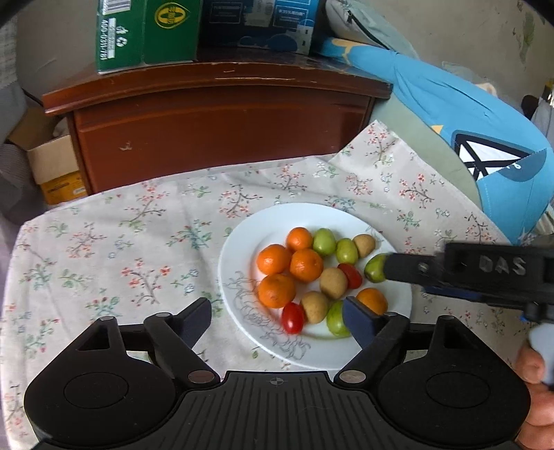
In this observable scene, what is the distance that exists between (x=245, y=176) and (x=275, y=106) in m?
0.11

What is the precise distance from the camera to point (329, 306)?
226mm

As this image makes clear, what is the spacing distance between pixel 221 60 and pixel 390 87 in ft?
0.92

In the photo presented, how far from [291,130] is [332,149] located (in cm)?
9.5

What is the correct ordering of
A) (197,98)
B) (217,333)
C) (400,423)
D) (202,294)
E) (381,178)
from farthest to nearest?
1. (381,178)
2. (197,98)
3. (202,294)
4. (217,333)
5. (400,423)

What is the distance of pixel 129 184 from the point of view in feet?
1.02

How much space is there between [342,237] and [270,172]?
6.19 inches

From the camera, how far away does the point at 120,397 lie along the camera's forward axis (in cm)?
4.4

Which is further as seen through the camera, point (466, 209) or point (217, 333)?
point (466, 209)

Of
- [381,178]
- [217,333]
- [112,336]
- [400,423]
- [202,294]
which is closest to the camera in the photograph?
[400,423]

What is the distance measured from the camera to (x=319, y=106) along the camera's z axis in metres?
0.35

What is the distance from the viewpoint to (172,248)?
0.27 metres

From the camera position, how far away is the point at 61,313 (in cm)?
18.7

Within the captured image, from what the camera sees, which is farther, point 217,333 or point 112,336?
point 217,333

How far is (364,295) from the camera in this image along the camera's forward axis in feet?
0.74

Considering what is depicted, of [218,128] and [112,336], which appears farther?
[218,128]

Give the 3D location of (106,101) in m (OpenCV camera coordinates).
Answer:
(-0.195, -0.157, 0.216)

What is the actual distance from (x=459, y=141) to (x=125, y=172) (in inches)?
17.95

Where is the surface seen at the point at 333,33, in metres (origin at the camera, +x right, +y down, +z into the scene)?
(0.127, -0.470, 0.442)

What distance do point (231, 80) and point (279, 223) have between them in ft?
0.60

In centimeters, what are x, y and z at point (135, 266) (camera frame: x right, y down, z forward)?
(-15.1, 2.9, 24.5)

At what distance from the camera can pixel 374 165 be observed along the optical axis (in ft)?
1.35

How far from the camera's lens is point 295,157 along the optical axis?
1.334 feet
